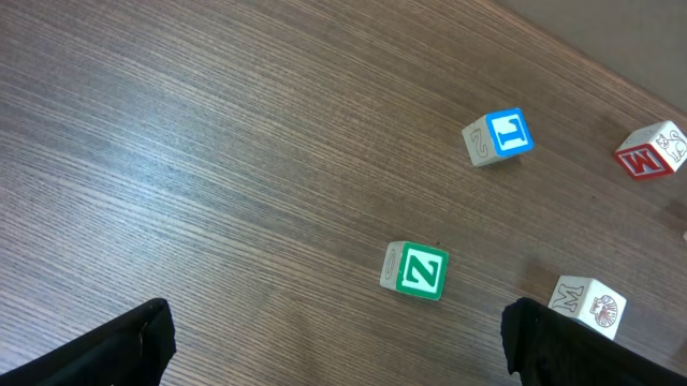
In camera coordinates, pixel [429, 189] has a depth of 0.25 m.
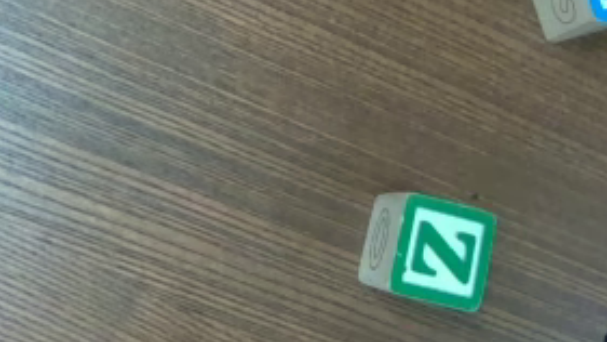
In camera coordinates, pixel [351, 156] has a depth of 0.24 m.
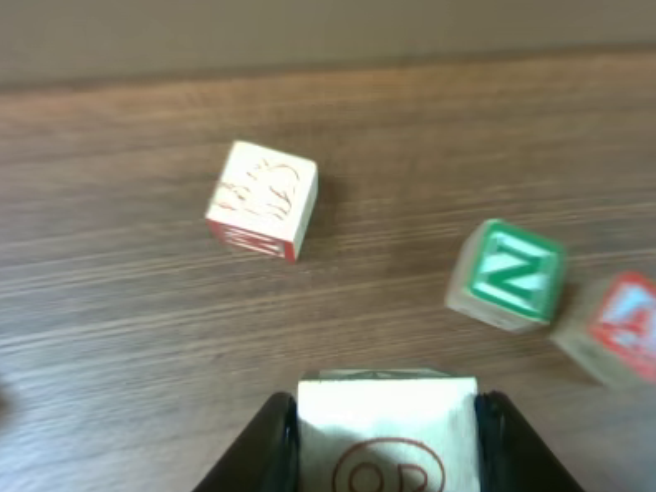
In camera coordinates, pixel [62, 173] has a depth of 0.21 m.
